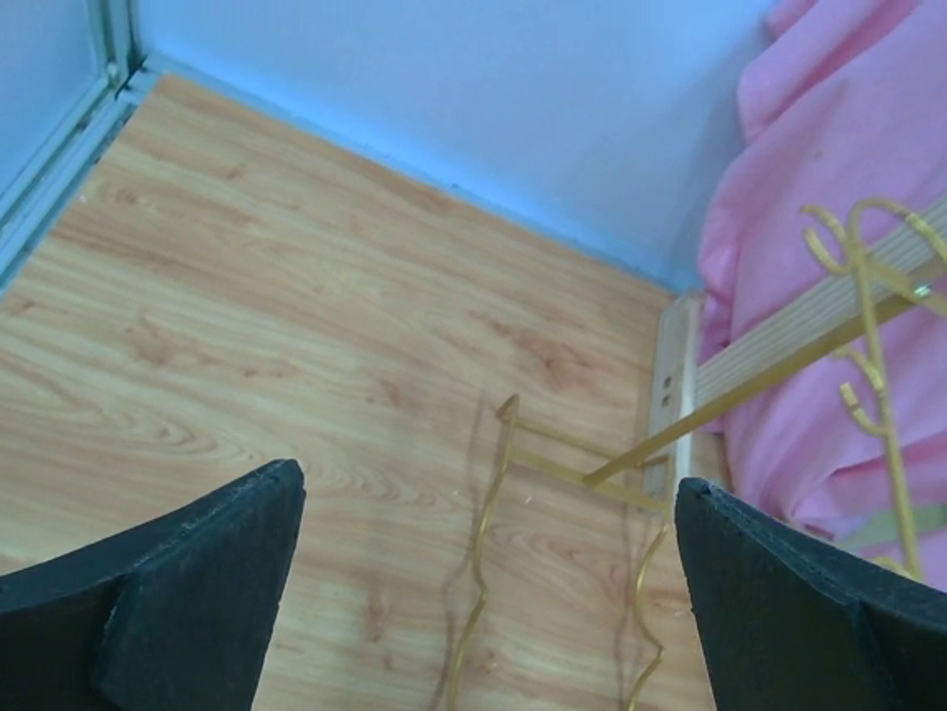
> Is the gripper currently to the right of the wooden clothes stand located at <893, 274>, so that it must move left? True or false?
False.
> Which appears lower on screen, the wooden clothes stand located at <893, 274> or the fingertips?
The fingertips.
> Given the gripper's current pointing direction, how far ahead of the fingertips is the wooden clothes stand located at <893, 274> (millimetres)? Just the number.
148
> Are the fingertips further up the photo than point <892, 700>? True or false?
True.
